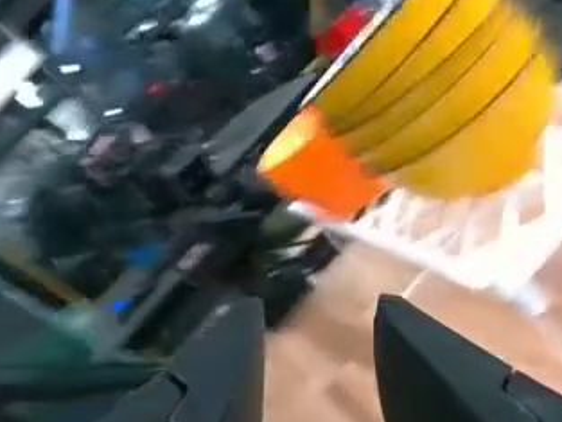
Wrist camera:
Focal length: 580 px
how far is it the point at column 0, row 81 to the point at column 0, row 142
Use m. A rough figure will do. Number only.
0.33
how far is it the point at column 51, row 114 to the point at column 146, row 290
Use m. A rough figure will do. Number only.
2.31
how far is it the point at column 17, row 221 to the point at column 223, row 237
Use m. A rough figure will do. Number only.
2.96
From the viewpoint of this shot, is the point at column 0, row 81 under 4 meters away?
Yep.
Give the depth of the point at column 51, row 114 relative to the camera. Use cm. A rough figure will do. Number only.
325
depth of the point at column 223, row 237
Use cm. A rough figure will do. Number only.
67
